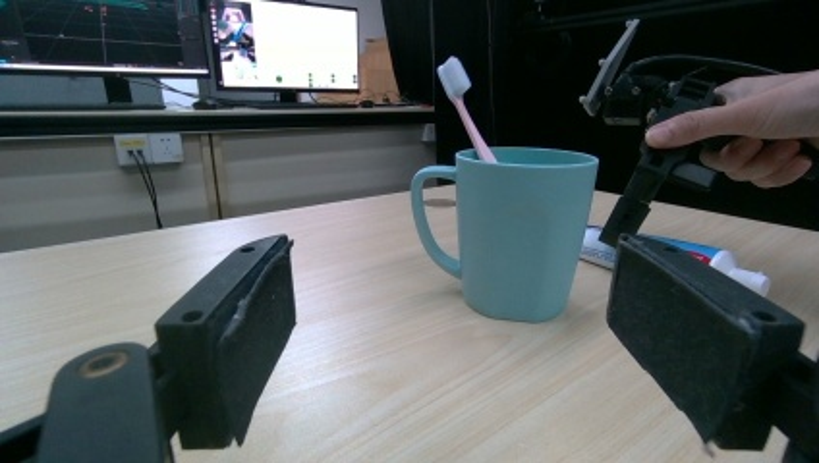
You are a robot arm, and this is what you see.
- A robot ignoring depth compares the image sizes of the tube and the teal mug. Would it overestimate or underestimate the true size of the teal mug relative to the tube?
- overestimate
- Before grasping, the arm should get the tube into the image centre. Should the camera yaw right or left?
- right
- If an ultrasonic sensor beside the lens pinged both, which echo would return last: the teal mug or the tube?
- the tube
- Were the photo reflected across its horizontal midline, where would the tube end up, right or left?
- right
